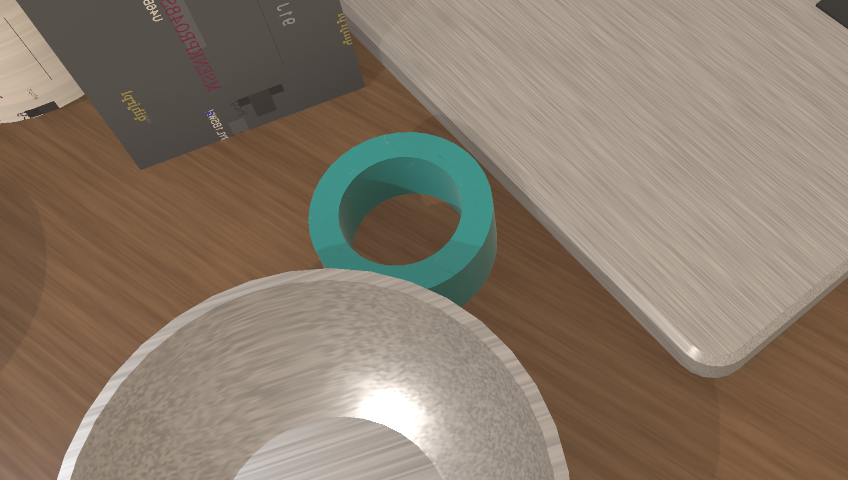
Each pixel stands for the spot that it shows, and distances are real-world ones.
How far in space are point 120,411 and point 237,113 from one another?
9.8 cm

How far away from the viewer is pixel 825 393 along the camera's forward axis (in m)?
0.22

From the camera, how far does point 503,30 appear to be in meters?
0.27

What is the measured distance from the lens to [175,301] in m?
0.26

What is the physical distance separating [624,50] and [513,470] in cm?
12.4

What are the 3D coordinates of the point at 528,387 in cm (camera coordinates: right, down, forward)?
(2.2, 3.1, 19.8)

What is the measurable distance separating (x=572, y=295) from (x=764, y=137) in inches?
2.55

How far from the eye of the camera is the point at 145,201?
0.28m

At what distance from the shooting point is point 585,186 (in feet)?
0.80

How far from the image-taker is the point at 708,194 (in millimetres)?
239

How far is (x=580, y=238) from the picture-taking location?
0.782 feet

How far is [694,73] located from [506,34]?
0.177 ft

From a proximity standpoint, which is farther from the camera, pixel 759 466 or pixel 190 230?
pixel 190 230

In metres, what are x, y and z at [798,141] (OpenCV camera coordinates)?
(0.097, -0.025, 0.243)

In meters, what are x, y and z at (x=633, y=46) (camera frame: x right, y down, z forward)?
(0.059, -0.054, 0.264)

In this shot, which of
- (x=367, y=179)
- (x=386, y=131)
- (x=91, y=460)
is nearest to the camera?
(x=91, y=460)

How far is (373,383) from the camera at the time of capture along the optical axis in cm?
23.0

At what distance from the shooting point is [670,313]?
226mm

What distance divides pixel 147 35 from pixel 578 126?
0.12 meters

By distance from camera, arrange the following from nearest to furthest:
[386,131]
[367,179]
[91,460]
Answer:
[91,460] < [367,179] < [386,131]

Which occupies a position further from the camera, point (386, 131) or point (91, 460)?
point (386, 131)

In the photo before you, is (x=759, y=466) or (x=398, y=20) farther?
(x=398, y=20)

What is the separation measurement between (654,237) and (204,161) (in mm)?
132
